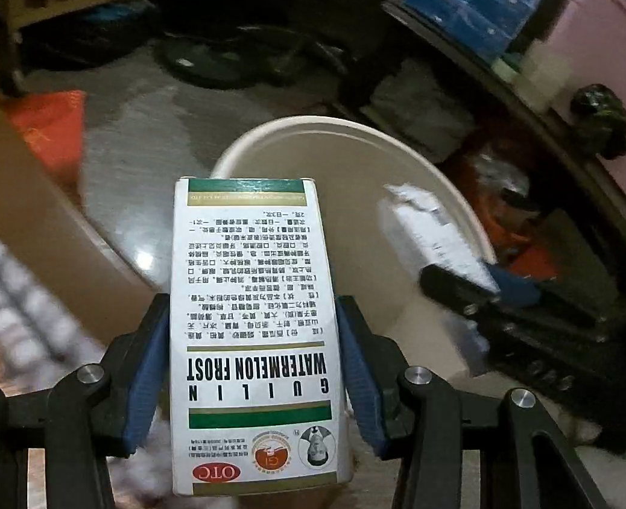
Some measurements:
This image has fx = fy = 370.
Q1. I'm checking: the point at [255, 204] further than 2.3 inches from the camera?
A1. yes

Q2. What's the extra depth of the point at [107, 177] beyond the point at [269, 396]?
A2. 24.3 inches

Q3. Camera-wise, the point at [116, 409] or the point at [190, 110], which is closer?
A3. the point at [116, 409]

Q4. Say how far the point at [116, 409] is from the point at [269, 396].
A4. 1.7 inches

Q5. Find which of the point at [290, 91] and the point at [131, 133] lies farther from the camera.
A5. the point at [290, 91]

